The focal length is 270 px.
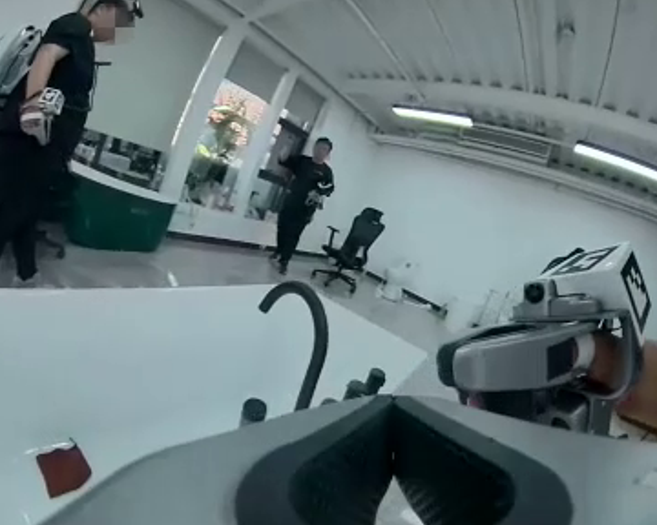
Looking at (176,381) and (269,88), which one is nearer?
(176,381)

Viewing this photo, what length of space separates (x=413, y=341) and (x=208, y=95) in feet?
11.606

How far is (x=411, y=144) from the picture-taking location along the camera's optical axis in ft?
13.659

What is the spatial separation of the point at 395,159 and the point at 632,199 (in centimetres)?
372.8

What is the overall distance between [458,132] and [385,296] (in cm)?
268.5

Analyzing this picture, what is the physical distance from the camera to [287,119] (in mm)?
3820

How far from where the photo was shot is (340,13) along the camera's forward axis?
7.307 feet

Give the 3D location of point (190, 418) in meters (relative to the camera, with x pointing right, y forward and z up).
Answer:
(-0.519, 0.905, -0.558)

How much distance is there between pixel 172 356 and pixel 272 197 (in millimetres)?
3612

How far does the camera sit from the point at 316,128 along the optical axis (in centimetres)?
410.1

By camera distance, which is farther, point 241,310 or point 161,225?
point 161,225

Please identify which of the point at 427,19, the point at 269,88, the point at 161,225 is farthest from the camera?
the point at 269,88

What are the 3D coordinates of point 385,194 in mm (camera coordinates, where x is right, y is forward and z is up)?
(992, 4700, 1222)

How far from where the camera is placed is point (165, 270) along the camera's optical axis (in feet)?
7.776

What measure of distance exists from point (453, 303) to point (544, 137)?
238.8cm

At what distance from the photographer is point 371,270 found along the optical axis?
15.771ft

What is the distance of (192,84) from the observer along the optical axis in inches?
108.75

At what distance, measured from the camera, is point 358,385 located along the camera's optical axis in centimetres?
56.9

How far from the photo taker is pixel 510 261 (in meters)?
3.367

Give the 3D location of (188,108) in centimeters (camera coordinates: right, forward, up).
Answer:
(-163.0, 281.8, 171.4)

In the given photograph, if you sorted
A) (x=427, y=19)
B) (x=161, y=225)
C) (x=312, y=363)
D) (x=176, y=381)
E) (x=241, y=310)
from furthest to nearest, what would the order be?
(x=161, y=225), (x=427, y=19), (x=241, y=310), (x=176, y=381), (x=312, y=363)

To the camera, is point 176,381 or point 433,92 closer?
point 176,381

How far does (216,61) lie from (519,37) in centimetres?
306.4
